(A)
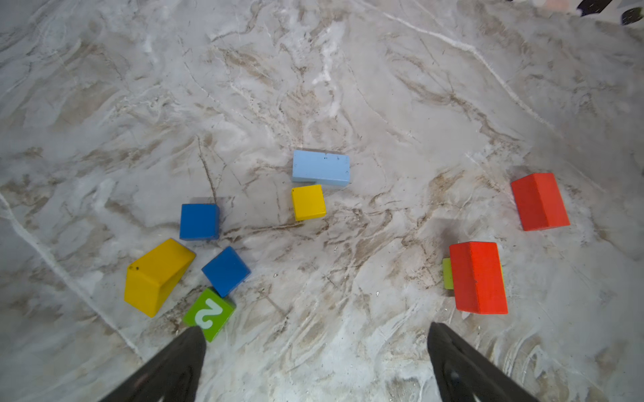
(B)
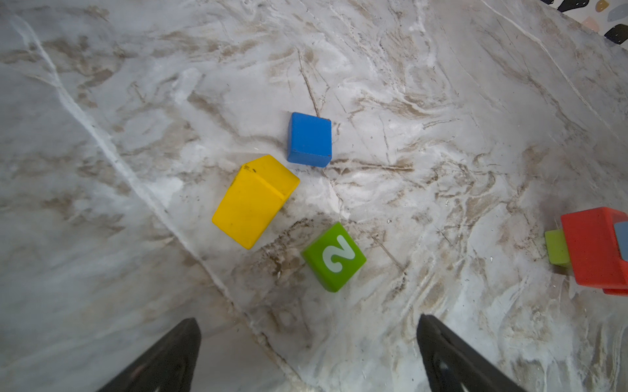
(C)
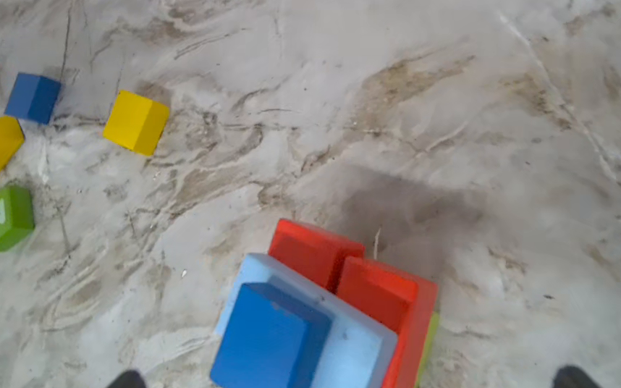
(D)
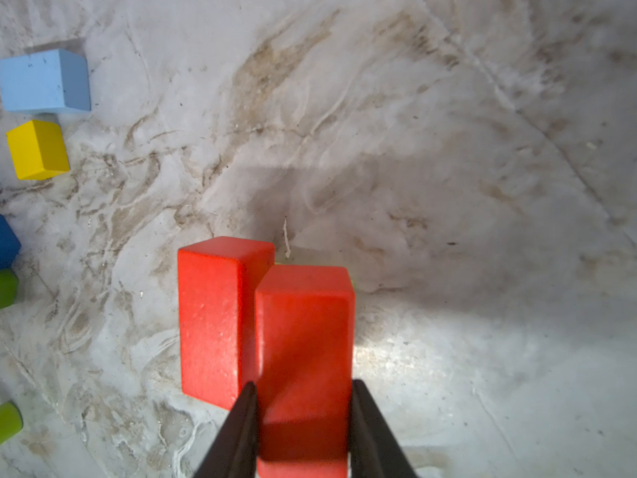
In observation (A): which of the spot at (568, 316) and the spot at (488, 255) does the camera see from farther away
The spot at (568, 316).
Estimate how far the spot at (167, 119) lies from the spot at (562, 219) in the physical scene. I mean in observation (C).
Roughly 22.6 cm.
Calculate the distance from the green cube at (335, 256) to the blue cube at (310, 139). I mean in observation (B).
Roughly 7.6 cm.
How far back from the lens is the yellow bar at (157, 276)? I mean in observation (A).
Roughly 17.9 cm.
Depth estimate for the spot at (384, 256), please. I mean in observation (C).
Roughly 22.6 cm.
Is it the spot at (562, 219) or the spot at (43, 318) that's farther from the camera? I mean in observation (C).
The spot at (43, 318).
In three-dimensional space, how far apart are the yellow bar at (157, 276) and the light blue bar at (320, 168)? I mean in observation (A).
Roughly 16.9 cm.
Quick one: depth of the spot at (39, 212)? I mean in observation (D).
Roughly 19.7 cm.
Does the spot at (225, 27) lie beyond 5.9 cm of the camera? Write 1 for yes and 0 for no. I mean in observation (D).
1
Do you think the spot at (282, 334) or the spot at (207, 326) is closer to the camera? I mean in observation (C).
The spot at (282, 334).
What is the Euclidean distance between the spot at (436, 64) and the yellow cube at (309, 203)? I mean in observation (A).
Roughly 27.6 cm.
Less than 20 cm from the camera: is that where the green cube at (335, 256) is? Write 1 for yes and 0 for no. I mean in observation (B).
1
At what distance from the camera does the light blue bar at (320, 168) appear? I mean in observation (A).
Roughly 23.9 cm.
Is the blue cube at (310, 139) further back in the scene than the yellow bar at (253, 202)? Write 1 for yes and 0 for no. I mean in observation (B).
1
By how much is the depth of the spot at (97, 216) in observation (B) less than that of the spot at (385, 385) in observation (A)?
9.2 cm.
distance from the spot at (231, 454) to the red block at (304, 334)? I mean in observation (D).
Roughly 3.1 cm.
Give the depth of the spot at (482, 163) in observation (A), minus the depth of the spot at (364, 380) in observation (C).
13.5 cm.
